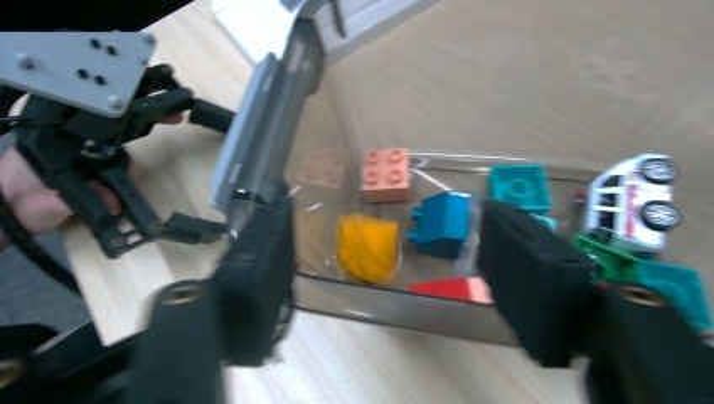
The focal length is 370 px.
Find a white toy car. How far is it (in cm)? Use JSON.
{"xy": [632, 202], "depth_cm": 19.9}
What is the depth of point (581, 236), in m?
0.205
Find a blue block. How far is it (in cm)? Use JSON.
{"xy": [442, 223], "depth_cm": 21.6}
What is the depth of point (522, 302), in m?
0.078
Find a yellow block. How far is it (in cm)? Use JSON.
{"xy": [366, 246], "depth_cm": 21.8}
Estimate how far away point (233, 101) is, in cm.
32.8
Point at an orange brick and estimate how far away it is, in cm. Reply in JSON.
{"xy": [386, 174], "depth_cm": 25.0}
